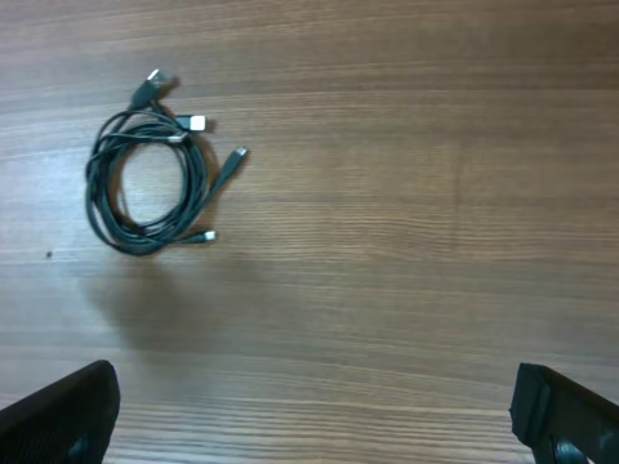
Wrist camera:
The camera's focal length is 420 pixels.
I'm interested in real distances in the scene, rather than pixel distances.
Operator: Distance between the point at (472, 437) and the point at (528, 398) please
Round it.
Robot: Approximately 28 cm
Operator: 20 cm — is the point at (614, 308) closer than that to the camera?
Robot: Nope
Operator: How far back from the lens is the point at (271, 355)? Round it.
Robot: Approximately 36 cm
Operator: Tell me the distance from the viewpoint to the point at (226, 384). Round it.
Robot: Approximately 36 cm
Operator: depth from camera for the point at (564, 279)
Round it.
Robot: Approximately 33 cm
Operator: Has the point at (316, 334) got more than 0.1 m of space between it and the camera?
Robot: Yep
